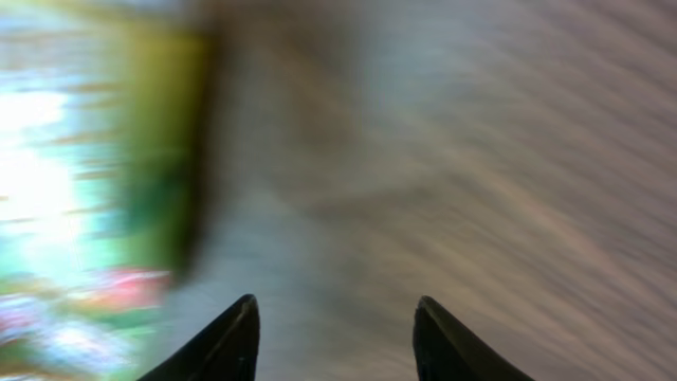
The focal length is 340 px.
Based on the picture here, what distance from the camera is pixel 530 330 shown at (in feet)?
0.495

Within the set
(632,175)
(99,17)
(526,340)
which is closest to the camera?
(99,17)

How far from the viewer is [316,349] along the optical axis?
147 mm

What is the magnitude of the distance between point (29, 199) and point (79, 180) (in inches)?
0.77

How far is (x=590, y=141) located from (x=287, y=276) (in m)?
0.124

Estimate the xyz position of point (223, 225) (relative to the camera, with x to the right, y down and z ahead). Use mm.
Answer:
(-41, 14, 127)

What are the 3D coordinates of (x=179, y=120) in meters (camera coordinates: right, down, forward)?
(-0.051, -0.022, 0.112)

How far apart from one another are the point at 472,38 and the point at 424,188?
0.053 metres

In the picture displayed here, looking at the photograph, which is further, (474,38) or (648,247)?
(648,247)

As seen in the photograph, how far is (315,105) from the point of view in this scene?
0.376 feet

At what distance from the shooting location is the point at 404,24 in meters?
0.109

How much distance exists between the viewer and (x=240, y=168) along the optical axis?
0.120 metres

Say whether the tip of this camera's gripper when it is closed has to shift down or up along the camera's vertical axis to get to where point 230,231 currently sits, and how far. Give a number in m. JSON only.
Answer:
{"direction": "up", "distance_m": 0.019}

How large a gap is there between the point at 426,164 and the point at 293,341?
0.301 feet

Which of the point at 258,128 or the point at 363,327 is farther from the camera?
the point at 363,327

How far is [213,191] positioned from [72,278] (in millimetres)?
64

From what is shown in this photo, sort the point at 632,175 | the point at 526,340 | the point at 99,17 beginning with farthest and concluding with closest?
the point at 526,340 → the point at 632,175 → the point at 99,17

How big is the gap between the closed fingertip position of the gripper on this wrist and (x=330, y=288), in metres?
0.043

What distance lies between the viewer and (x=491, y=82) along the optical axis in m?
0.116

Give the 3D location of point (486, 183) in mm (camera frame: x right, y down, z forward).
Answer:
(56, -2, 127)

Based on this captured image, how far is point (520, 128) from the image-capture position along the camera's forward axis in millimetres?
121

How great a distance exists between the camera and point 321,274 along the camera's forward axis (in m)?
0.136

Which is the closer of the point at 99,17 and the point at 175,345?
the point at 99,17

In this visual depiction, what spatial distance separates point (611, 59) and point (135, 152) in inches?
6.44

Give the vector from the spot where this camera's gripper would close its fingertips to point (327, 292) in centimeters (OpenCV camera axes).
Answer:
(-0.3, 0.7, 4.4)

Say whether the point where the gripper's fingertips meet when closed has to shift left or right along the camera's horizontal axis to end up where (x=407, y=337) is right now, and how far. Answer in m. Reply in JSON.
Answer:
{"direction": "right", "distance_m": 0.031}

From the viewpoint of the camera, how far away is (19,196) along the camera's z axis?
11.5cm
